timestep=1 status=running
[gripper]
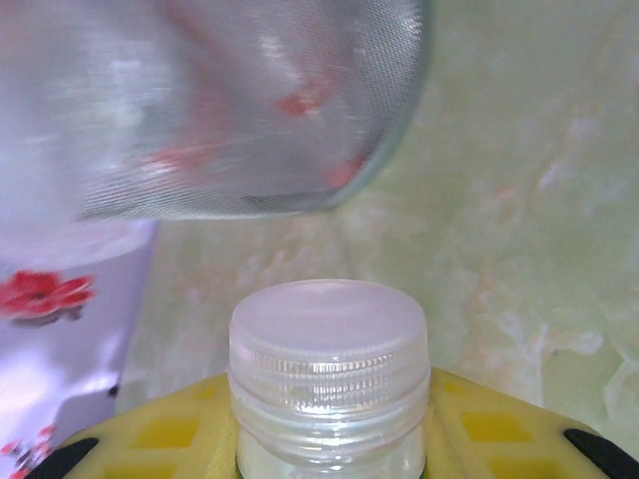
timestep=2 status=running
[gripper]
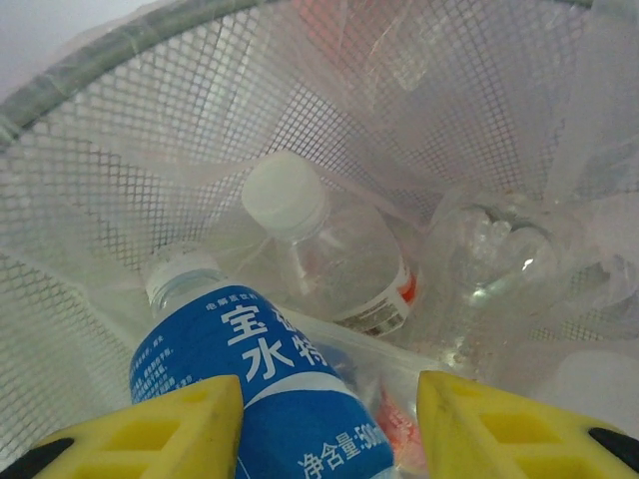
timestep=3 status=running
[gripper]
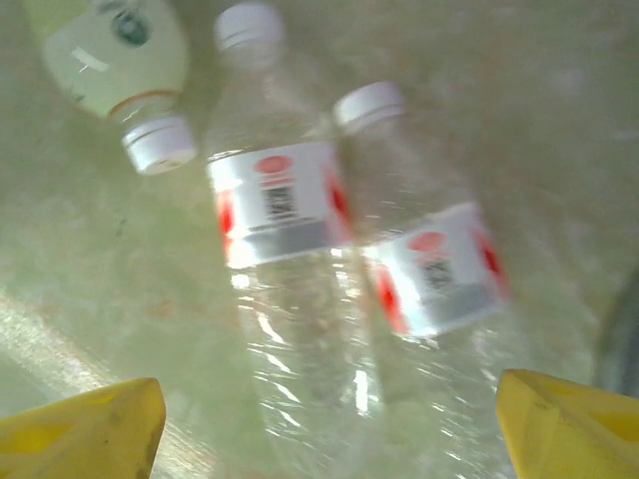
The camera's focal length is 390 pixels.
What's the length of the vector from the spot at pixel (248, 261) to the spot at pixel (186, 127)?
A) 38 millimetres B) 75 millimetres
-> B
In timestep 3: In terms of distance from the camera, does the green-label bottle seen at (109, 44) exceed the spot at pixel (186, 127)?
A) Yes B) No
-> B
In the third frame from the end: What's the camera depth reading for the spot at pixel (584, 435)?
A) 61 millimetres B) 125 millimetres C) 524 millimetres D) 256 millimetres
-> A
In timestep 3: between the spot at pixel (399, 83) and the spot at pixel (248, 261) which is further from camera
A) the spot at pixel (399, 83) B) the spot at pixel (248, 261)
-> A
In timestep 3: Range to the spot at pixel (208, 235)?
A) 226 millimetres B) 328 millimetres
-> A
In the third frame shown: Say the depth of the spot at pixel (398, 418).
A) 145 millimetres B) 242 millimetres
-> B
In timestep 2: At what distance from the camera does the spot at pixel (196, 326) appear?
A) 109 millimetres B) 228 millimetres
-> A
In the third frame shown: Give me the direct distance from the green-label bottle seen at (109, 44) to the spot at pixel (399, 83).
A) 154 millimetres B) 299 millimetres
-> A
